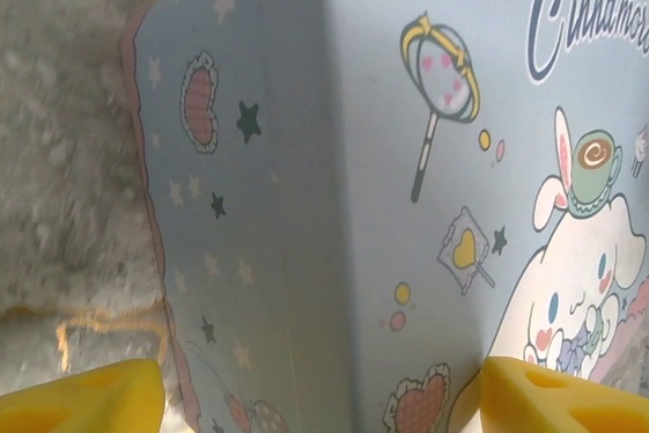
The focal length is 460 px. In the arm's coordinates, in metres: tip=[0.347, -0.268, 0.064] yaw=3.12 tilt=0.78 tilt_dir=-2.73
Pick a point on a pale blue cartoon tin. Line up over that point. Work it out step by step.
Pale blue cartoon tin: pixel (404, 134)
Spot straight below the gripper: (317, 384)
Offset right in the image ≈ -0.006 m (measured parallel to the ground, though from here the point appears right of the landing spot)
Offset up in the image ≈ 0.050 m
Image right, in the arm's axes = (cos(yaw), sin(yaw)) = (cos(3.12), sin(3.12)) = (-1.000, 0.022)
Image up, in the arm's axes = (-sin(yaw), cos(yaw)) = (-0.022, -1.000)
Move = offset right × image right + offset up × image up = -0.006 × (-1.000, 0.022) + 0.050 × (-0.022, -1.000) = (0.005, -0.050) m
Goal = tip + move = (0.347, -0.268) + (0.005, -0.050) = (0.352, -0.318) m
Length of the move = √(0.005² + (-0.050)²) = 0.050 m
Lined up before moving (within 0.02 m)? 0.050 ≥ 0.02, so no
